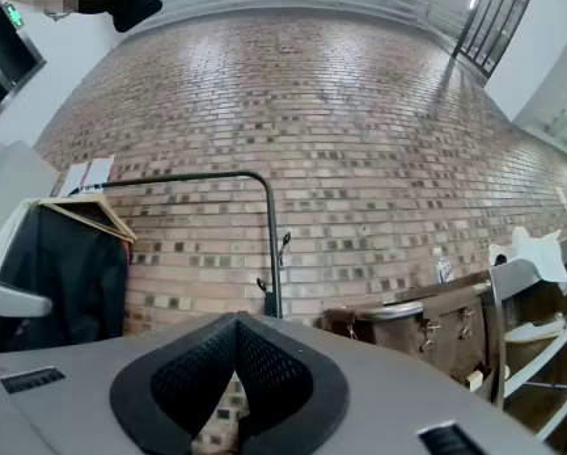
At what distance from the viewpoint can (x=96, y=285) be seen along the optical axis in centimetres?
54.8

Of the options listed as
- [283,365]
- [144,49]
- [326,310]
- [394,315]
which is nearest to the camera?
[283,365]

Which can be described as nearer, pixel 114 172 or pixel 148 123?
pixel 114 172

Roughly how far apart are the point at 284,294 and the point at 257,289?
112 mm

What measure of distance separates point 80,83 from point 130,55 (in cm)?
87.1

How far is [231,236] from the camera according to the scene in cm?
84.9

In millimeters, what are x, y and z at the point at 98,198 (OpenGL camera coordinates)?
(-799, 116, -622)

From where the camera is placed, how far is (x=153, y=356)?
59mm

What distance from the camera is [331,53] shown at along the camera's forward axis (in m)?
1.652

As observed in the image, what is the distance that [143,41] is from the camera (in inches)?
76.05

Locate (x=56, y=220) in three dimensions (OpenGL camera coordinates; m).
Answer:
(-0.856, 0.006, -0.452)

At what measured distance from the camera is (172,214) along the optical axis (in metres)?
0.860

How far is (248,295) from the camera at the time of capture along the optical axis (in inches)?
30.16

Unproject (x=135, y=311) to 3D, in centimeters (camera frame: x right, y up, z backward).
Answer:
(-62.4, -38.6, -67.8)

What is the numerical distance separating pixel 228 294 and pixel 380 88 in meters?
1.902

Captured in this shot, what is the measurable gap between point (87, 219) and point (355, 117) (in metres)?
1.636

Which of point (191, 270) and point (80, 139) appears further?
point (80, 139)

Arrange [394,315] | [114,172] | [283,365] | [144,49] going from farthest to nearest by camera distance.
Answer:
[144,49] → [114,172] → [394,315] → [283,365]

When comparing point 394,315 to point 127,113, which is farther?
point 127,113

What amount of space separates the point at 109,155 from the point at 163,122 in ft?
1.498

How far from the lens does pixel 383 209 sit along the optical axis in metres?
0.969

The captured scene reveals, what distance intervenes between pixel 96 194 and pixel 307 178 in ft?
3.320

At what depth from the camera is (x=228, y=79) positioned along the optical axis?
4.388 ft
